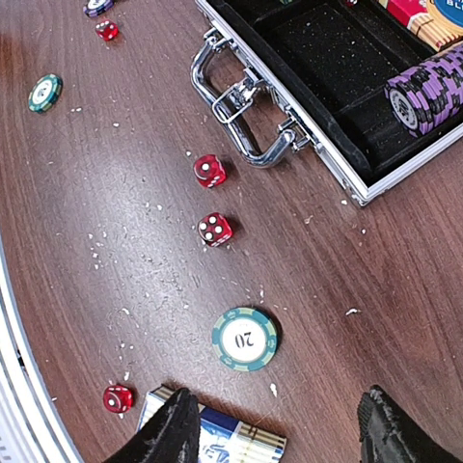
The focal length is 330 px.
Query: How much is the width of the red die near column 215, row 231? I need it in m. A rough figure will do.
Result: Around 0.02 m, I'd say.
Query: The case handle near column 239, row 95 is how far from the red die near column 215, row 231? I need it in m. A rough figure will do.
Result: Looks like 0.09 m.
